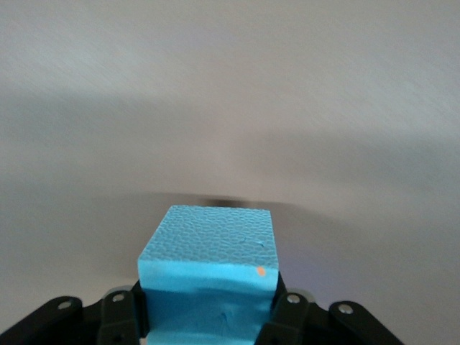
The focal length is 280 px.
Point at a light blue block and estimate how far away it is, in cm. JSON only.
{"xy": [208, 261], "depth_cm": 11.4}
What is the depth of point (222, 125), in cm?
18.6
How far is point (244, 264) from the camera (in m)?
0.11
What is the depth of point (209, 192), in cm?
19.6
